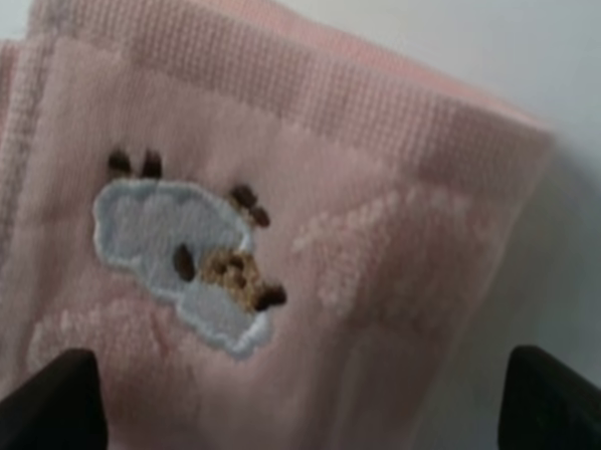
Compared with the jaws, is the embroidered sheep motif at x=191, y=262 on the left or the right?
Left, judging by the image.
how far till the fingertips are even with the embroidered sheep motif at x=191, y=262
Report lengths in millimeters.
11 mm from the fingertips.
